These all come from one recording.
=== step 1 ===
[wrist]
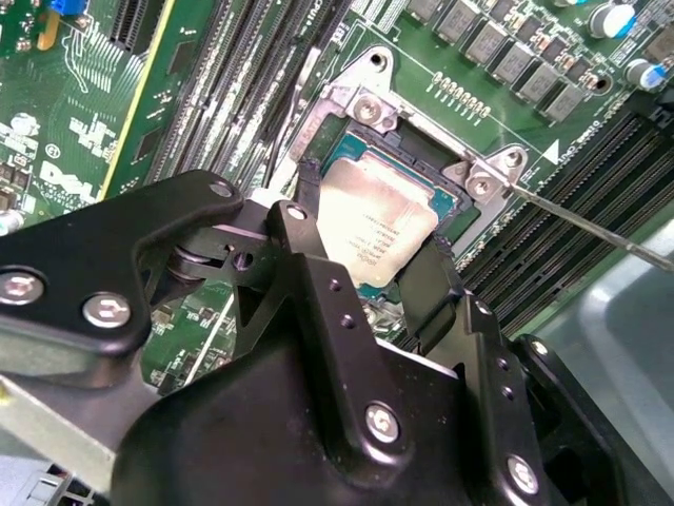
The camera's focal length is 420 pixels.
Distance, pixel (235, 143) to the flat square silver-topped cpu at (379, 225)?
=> ~5.7 centimetres
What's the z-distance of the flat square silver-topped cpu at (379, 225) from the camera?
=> ~14.3 centimetres
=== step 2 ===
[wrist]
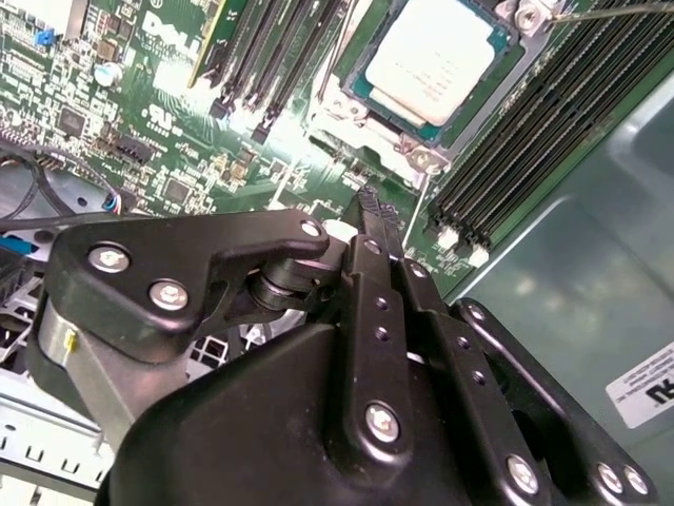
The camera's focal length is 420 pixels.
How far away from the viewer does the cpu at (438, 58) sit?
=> ~17.3 centimetres
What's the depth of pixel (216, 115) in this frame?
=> ~18.1 centimetres
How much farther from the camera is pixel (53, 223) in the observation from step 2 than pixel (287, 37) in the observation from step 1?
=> 8.9 centimetres
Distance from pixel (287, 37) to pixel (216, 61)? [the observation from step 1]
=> ~2.3 centimetres
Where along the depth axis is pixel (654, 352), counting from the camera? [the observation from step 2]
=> ~13.1 centimetres
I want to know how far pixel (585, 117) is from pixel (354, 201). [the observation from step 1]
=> ~7.9 centimetres
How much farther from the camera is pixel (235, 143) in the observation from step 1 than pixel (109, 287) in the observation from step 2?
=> 7.7 centimetres
